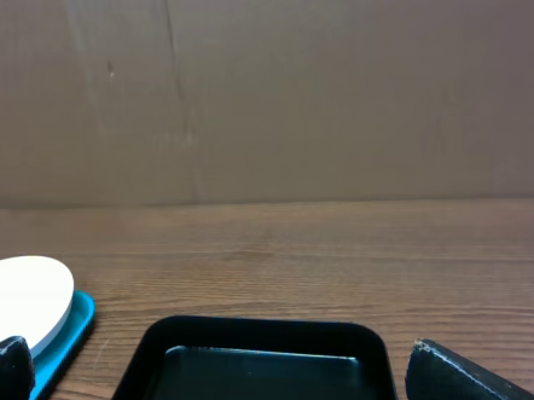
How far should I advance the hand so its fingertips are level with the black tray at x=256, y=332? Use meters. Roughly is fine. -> 0.19 m.
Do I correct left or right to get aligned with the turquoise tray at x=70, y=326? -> Left.
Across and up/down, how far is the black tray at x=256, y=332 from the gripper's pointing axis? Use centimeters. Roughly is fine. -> Right 3 cm; down 16 cm.
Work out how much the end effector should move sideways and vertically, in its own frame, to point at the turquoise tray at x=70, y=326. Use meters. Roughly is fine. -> Left 0.15 m; down 0.19 m.
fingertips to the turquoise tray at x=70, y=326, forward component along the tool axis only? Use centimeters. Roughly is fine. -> 23 cm.
